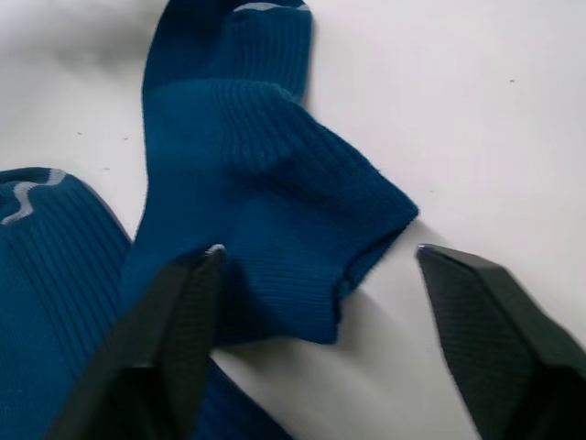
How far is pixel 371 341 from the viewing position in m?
0.102

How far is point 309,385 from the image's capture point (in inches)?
4.00

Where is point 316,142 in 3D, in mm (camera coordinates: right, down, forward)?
(7, -23, 107)

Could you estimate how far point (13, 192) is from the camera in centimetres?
14.4

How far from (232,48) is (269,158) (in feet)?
0.267

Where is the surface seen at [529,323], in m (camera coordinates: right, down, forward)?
(0.042, 0.019, 0.063)

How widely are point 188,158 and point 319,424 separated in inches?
3.57

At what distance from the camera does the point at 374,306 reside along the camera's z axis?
10.4 cm

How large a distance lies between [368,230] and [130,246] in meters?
0.080

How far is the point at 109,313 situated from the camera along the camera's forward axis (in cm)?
11.0

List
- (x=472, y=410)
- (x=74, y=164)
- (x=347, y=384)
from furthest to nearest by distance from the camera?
1. (x=74, y=164)
2. (x=347, y=384)
3. (x=472, y=410)

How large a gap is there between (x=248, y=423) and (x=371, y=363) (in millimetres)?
38

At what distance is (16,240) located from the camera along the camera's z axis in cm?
12.9

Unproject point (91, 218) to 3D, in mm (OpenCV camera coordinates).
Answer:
(-75, 0, 132)

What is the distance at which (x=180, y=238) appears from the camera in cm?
11.4

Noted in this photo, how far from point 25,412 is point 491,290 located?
0.410ft

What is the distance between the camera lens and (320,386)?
0.101 metres

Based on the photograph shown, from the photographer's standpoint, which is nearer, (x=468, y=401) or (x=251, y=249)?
(x=468, y=401)

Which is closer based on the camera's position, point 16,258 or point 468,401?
point 468,401

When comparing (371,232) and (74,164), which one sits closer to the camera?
(371,232)

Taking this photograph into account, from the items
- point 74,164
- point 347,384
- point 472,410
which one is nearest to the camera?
point 472,410

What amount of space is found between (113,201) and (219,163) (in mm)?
59

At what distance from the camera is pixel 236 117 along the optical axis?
4.60 inches
